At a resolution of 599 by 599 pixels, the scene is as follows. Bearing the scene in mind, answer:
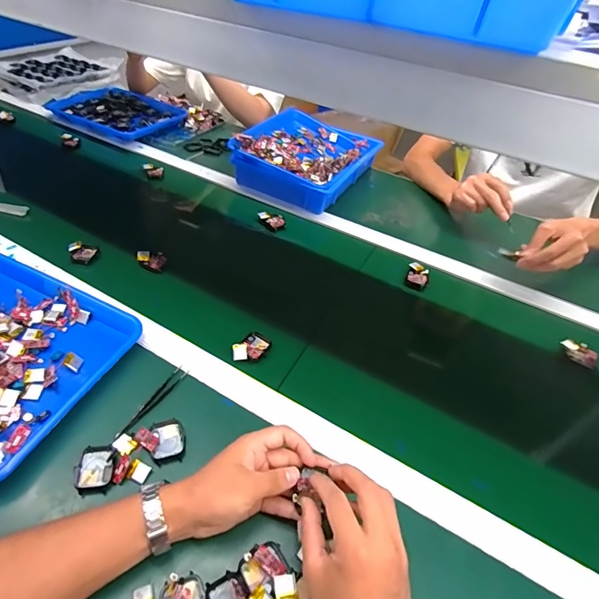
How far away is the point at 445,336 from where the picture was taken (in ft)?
3.795

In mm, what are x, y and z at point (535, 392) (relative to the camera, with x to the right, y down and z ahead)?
(447, 174, 836)

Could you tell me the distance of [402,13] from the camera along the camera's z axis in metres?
0.223

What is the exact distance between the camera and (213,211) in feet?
4.074

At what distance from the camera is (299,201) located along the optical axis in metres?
0.816

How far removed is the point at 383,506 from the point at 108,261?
0.542m

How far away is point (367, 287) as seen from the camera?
1238 millimetres

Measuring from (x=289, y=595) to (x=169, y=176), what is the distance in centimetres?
97.0

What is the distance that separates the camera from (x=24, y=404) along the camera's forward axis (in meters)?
0.450

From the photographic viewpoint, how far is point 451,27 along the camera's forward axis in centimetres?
21.6

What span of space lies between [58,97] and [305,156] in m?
0.715

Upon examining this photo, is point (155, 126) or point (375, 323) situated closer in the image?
point (155, 126)

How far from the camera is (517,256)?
0.711 metres

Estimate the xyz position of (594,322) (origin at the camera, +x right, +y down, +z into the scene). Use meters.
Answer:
(0.486, 0.033, 0.723)

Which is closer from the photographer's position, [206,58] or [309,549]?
[206,58]

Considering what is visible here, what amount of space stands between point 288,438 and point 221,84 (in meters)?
0.898

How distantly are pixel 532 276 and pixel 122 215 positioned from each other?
1.099 meters

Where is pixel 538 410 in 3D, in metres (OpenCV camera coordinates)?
(0.450, 0.205, 0.832)

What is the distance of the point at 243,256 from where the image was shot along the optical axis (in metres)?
1.294

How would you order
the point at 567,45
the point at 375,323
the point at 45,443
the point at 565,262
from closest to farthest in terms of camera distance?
the point at 567,45, the point at 45,443, the point at 565,262, the point at 375,323

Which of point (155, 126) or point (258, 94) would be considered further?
point (258, 94)

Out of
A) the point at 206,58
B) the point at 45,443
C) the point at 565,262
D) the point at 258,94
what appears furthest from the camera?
the point at 258,94

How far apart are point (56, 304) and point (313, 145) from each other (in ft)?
2.193
